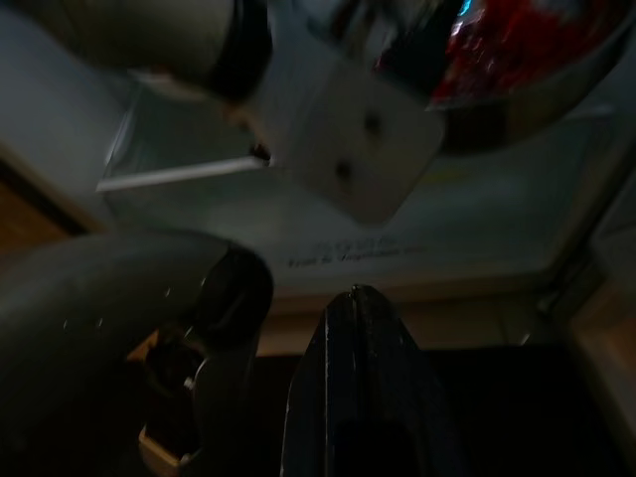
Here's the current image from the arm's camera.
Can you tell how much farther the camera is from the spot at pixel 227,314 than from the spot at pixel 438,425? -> Approx. 0.259 m
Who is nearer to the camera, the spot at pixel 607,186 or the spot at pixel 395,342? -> The spot at pixel 395,342
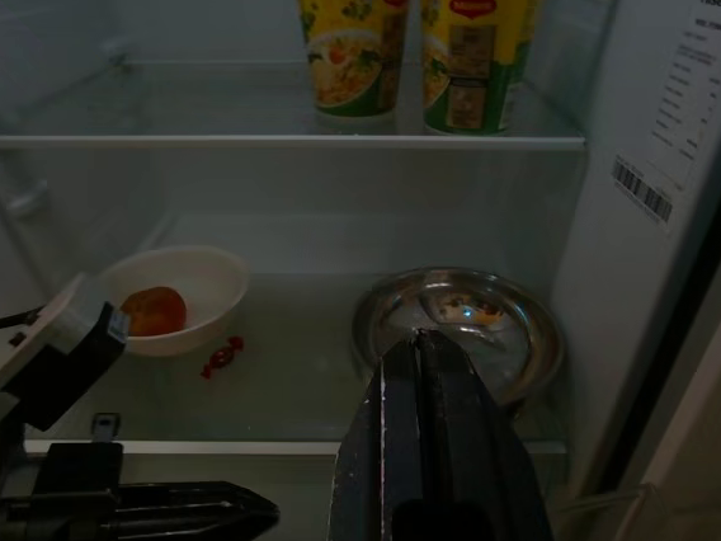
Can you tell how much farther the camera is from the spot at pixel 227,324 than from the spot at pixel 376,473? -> Approx. 0.406 m
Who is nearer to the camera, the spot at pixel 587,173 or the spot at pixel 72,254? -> The spot at pixel 587,173
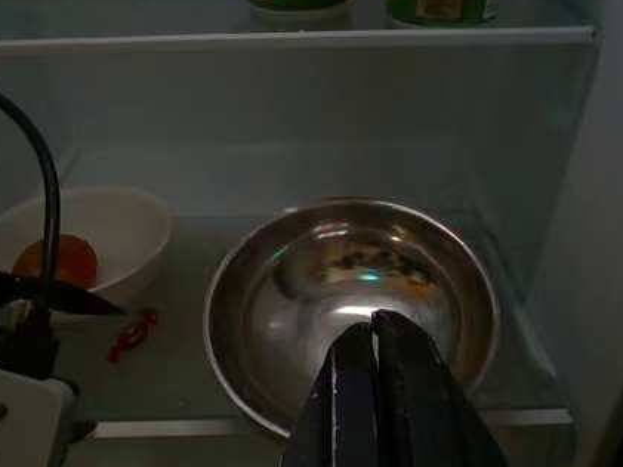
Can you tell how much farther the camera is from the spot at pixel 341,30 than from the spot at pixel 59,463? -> Approx. 0.099 m
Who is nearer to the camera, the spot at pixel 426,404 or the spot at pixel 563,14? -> The spot at pixel 426,404
